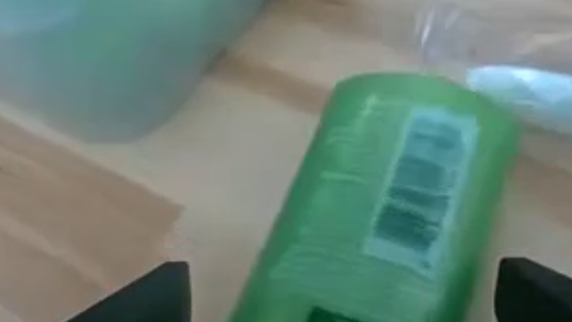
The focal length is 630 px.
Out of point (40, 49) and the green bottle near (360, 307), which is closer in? green bottle near (360, 307)
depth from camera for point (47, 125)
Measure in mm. 160
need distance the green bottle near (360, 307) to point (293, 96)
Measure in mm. 70
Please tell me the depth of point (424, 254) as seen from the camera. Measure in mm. 99
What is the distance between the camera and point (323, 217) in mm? 106
